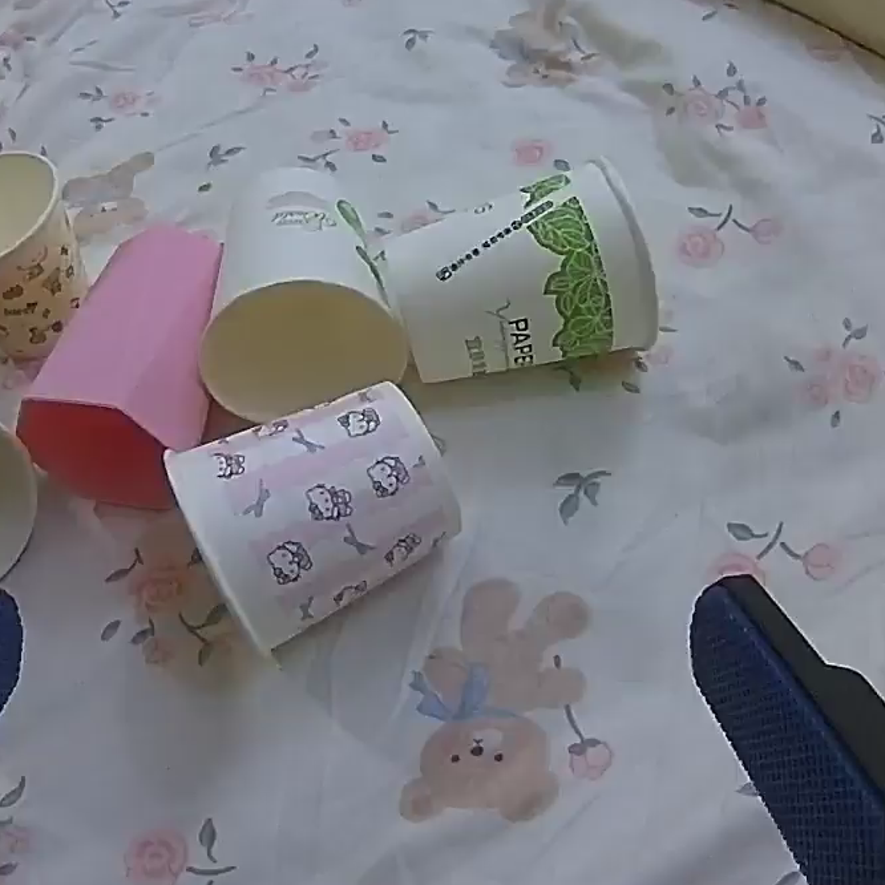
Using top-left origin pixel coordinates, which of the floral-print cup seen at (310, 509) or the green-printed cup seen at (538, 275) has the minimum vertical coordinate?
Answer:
the green-printed cup
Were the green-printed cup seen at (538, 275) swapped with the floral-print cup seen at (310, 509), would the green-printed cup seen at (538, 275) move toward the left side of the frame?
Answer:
yes
